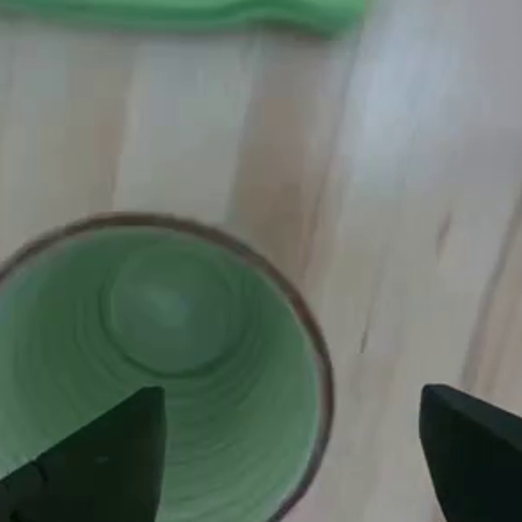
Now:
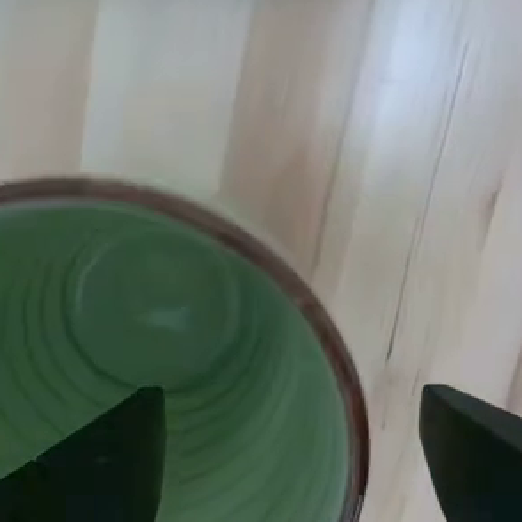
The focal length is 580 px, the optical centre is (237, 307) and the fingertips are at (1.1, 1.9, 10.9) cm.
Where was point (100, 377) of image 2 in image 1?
[129, 363]
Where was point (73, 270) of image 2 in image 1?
[109, 278]
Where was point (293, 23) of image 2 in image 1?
[288, 81]
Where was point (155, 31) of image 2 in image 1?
[178, 86]
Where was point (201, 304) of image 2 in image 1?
[211, 303]
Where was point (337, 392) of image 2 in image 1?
[319, 365]
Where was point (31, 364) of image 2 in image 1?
[76, 351]
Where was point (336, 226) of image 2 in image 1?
[321, 243]
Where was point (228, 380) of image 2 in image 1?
[231, 364]
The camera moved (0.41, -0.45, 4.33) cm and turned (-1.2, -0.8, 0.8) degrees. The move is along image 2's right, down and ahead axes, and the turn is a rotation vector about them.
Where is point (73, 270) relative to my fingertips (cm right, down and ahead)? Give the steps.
Match in image 1: (109, 278)
Lens distortion: small
Corrected for the turn = (109, 278) rotated by (1.2, 0.8, -0.8) degrees = (117, 268)
Parallax in x = 117 - 73 = 44 px
Pixels from centre = 117 - 237 = -120 px
Depth = (focal length * move right - pixels from centre * move ahead) / parallax = (580 * 0.41 - (-120) * 4.33) / 44 = (237.8 - (-519.6)) / 44 = 757.4 / 44 = 17.2 cm
Right of the camera = (x - centre x) * depth / focal length = (73 - 237) * 17.2 / 580 = -4.9 cm
Down from the camera = (y - centre y) * depth / focal length = (270 - 307) * 17.2 / 580 = -1.1 cm
From the fingertips = (right, down, depth) - fingertips = (-4.9, -1.1, 17.2) - (1.1, 1.9, 10.9) = (-6.0, -3.0, 6.3) cm
Is that point where the fingertips would close? no
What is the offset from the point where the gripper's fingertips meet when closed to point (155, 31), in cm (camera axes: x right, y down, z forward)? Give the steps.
Match in image 1: (178, 86)
Lens distortion: small
Corrected for the turn = (178, 86) rotated by (1.2, 0.8, -0.8) degrees = (183, 73)
Parallax in y = 73 - 31 = 42 px
Pixels from centre = 73 - 307 = -234 px
Depth = (focal length * move down - pixels from centre * move ahead) / parallax = (580 * (-0.45) - (-234) * 4.33) / 42 = (-261 - (-1013.22)) / 42 = 752.22 / 42 = 17.9 cm
Right of the camera = (x - centre x) * depth / focal length = (155 - 237) * 17.9 / 580 = -2.5 cm
Down from the camera = (y - centre y) * depth / focal length = (31 - 307) * 17.9 / 580 = -8.5 cm
From the fingertips = (right, down, depth) - fingertips = (-2.5, -8.5, 17.9) - (1.1, 1.9, 10.9) = (-3.6, -10.4, 7.0) cm
Is that point where the fingertips would close? no
